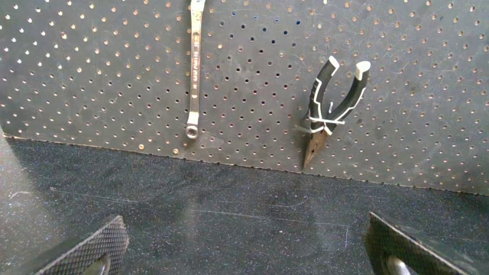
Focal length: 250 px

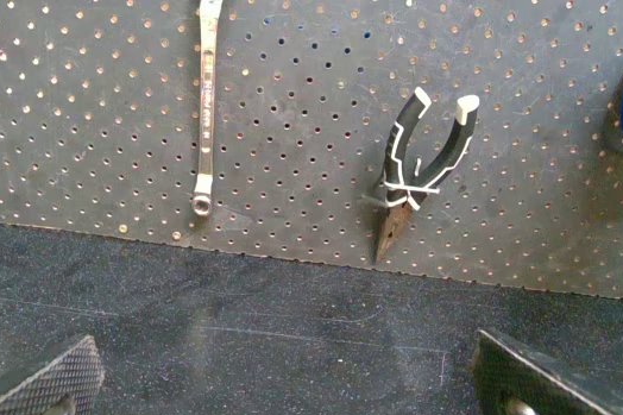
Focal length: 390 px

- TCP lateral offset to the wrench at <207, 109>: Left 2.6 inches
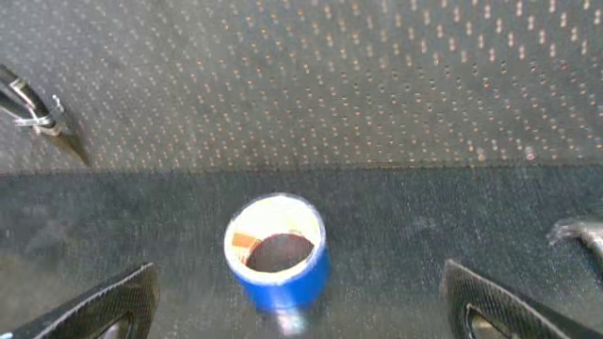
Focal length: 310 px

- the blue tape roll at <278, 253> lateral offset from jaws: Left 1.2 inches
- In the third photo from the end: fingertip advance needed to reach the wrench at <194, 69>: 10.1 inches
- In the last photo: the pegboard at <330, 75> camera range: 12.6 inches
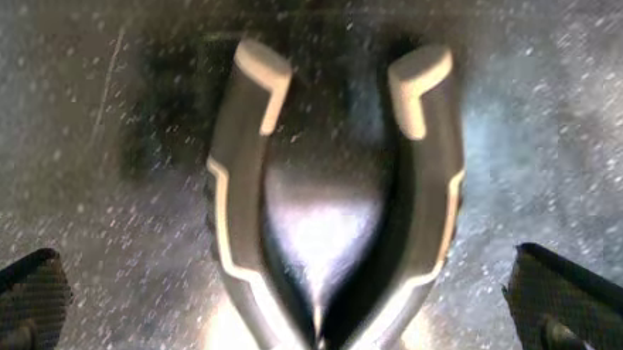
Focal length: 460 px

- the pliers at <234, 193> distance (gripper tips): 0.8 inches
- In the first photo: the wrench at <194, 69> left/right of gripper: Left
